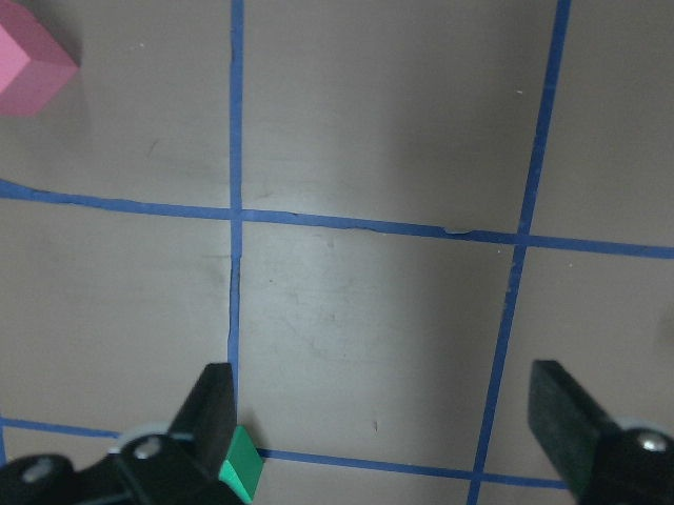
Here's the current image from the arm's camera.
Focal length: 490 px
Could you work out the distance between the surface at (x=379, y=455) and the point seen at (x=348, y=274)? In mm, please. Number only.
189

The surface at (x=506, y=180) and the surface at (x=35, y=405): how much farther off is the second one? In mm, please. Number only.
88

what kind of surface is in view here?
a grey surface marked with blue lines

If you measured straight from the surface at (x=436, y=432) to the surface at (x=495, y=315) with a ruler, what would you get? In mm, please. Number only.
132

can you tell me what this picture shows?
a gripper's two dark fingers are over a grey surface with a grid of blue lines, with a pink block at the top left and a green one by the left finger.

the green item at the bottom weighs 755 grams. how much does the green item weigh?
it weighs 755 grams.

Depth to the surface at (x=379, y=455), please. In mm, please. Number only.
485

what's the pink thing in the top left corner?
a block

